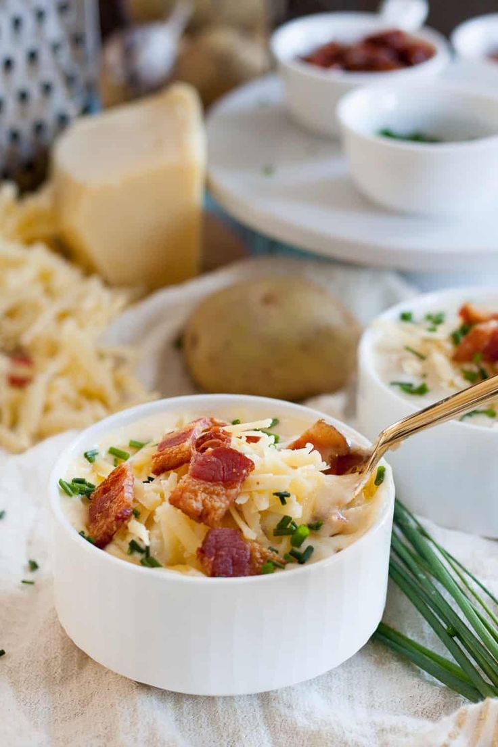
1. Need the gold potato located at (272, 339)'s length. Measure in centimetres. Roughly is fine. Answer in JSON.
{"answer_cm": 8}
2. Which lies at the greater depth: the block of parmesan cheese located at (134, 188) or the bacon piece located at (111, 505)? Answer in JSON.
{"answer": "block of parmesan cheese"}
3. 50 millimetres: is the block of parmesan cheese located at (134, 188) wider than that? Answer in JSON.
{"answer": true}
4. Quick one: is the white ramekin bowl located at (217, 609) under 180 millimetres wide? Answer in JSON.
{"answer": true}
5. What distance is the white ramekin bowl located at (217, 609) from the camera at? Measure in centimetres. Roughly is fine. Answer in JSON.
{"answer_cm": 41}
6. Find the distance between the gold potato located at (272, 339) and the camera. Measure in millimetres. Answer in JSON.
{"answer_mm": 638}
